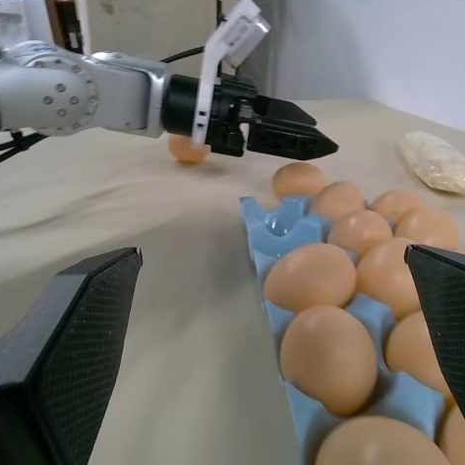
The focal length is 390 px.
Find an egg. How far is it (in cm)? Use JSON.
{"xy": [327, 357], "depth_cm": 16.1}
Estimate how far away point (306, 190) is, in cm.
36.0
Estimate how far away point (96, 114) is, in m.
0.284
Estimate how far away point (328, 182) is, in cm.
43.9
